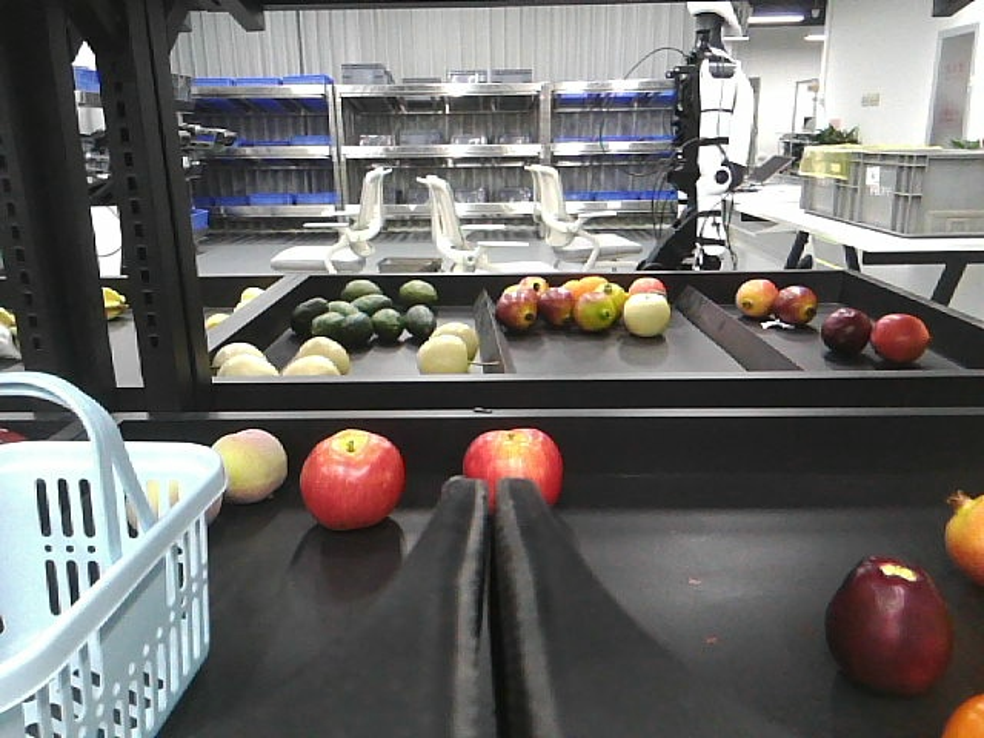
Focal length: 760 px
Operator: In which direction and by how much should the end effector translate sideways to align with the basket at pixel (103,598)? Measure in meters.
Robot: left 0.188 m
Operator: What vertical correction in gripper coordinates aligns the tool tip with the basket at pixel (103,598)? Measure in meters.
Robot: down 0.183 m
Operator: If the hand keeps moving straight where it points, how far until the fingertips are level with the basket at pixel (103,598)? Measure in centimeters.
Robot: 21.3 cm
